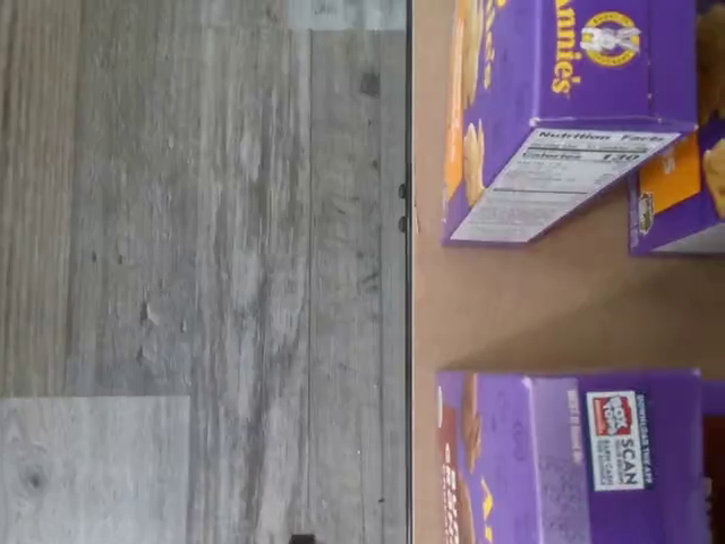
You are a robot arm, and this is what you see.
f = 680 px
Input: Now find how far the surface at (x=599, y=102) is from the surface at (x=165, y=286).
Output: Approximately 331 mm
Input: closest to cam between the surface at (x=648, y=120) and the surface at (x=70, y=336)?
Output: The surface at (x=648, y=120)
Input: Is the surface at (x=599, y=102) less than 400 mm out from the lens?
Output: Yes
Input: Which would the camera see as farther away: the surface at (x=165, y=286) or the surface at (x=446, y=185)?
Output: The surface at (x=165, y=286)
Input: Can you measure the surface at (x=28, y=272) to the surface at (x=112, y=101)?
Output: Approximately 126 mm
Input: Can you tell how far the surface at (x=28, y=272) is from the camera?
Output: Approximately 448 mm
